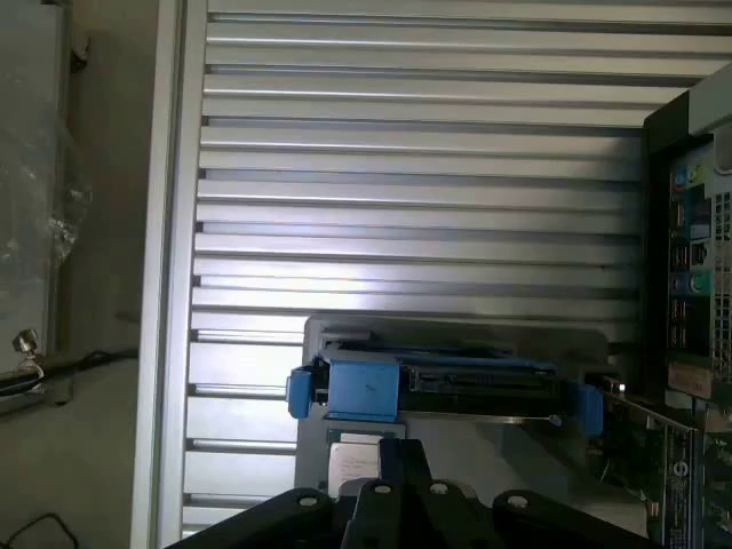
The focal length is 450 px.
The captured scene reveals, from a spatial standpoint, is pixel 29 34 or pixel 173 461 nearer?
pixel 173 461

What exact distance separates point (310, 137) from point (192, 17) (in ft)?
0.432

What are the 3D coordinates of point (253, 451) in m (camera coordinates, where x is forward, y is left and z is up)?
(0.323, 0.081, -0.123)

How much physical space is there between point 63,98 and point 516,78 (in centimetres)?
121.0

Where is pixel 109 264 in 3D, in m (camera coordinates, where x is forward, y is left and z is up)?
(1.182, 0.677, 0.040)

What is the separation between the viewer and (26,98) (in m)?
1.071

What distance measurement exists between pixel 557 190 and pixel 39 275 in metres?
1.163

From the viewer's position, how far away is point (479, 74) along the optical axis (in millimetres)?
332

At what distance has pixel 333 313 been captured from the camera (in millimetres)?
325

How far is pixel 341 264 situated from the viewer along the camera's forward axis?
327 millimetres

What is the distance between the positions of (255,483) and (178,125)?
10.73 inches

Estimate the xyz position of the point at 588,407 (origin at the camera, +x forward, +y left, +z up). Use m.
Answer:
(0.164, -0.082, -0.047)

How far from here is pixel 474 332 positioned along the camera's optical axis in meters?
0.322

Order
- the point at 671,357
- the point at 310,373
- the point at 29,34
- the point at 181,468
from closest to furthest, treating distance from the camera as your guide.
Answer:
the point at 310,373 → the point at 671,357 → the point at 181,468 → the point at 29,34

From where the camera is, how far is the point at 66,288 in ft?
3.887

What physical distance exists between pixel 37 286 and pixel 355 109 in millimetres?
1061

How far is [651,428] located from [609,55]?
26.3 cm

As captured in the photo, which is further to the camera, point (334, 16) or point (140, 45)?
point (140, 45)

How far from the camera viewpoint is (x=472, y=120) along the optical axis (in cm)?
33.0

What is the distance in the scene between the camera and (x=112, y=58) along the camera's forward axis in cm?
121.6

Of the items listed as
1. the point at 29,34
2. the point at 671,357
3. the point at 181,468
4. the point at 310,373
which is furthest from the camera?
the point at 29,34

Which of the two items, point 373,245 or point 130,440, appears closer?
point 373,245

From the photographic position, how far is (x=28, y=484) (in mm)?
1166
